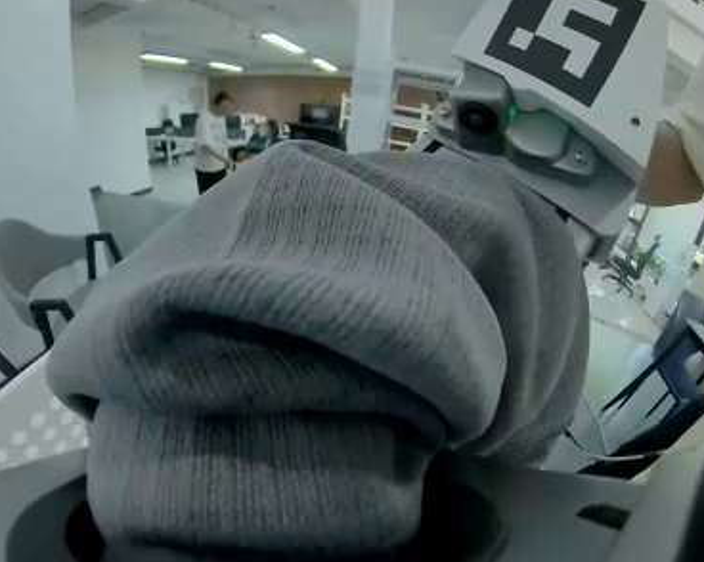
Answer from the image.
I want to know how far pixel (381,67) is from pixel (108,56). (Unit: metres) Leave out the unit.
4.01
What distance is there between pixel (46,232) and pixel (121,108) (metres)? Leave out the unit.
4.16
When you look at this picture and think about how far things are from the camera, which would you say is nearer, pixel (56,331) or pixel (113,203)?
pixel (56,331)
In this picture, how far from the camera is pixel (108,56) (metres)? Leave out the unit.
2.56
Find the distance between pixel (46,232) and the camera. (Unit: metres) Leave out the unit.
0.70
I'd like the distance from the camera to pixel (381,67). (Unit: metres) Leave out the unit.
1.96
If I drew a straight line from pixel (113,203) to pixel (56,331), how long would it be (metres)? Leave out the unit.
3.40
